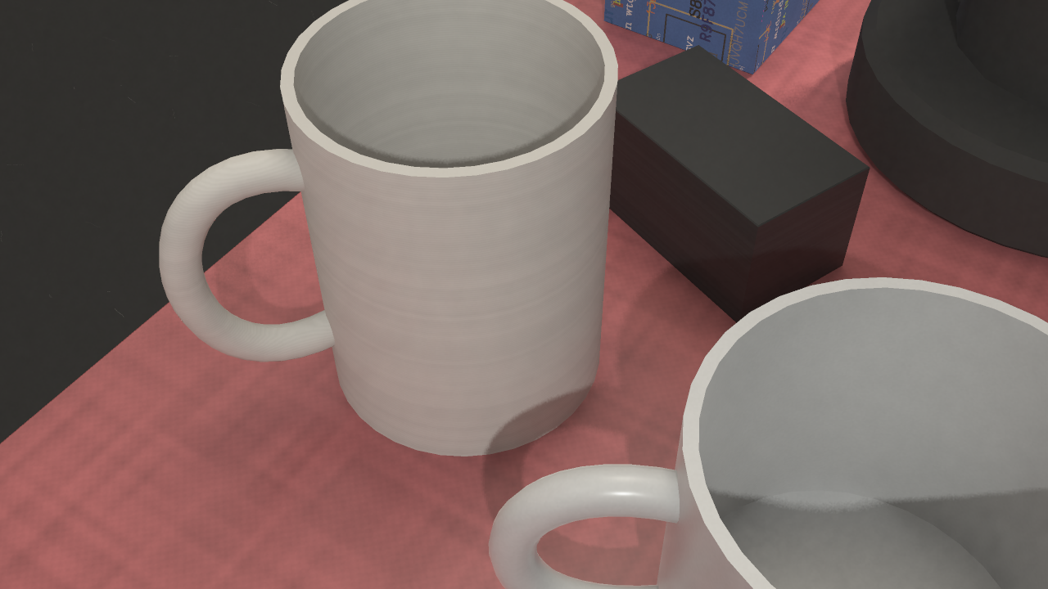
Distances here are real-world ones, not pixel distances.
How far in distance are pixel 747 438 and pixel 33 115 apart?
1880 millimetres

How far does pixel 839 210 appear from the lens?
12.90 inches

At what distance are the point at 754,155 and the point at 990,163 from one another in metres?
0.073

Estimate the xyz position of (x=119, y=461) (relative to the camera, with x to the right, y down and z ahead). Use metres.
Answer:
(-0.108, 0.045, 0.303)

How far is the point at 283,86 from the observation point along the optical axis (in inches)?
9.99

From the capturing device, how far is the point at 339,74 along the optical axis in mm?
283

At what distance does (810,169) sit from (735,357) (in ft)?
0.360

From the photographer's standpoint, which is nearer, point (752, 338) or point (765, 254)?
point (752, 338)

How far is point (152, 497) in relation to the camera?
0.295 m

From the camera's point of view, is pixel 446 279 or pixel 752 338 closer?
pixel 752 338

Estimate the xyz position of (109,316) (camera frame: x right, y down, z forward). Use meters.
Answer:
(-0.579, 0.031, 1.580)

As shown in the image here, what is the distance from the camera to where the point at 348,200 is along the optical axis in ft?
0.804

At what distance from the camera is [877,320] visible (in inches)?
9.57

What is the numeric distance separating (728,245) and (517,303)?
8.4 cm

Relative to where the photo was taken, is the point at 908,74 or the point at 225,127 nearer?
the point at 908,74

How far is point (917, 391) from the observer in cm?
25.7

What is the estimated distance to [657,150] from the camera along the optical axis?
0.332 meters
